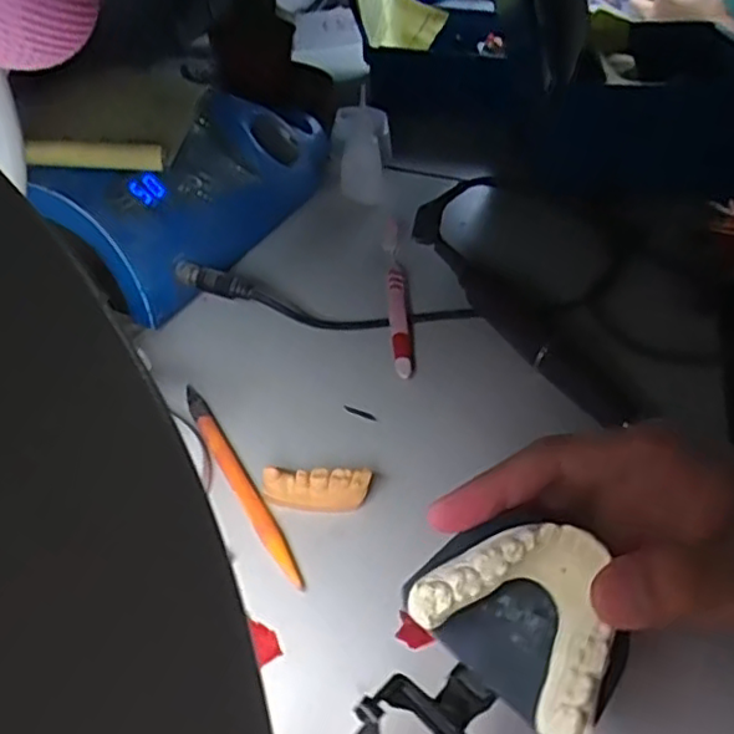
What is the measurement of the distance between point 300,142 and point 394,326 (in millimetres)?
206

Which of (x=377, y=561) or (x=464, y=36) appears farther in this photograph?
(x=464, y=36)

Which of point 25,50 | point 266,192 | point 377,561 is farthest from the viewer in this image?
point 266,192

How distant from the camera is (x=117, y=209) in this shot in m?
0.426

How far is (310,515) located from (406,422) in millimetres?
81

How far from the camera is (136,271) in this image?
42.7 centimetres

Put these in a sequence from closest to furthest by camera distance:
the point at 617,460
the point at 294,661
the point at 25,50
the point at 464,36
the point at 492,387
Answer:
the point at 25,50
the point at 617,460
the point at 294,661
the point at 492,387
the point at 464,36

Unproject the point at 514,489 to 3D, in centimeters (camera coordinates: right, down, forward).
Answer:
(5.1, 4.2, 25.5)

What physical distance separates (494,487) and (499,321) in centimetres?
21.4

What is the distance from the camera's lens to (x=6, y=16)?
209 mm

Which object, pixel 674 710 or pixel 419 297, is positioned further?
pixel 419 297

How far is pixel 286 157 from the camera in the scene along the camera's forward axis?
0.559m

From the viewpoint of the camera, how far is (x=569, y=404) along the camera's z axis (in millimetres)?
409

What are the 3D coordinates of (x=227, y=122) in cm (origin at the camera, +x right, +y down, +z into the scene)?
(-9.9, -17.2, 52.4)

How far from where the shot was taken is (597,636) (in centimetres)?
22.8

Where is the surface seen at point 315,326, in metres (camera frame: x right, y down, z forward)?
(-0.032, -0.025, 0.455)

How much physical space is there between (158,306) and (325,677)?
24.1 centimetres

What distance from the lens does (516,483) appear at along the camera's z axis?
0.255m

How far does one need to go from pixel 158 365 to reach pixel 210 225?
0.106 meters

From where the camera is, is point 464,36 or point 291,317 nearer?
point 291,317

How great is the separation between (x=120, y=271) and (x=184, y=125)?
0.127 m

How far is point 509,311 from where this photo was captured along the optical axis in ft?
1.495

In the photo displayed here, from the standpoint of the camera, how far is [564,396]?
1.355 ft
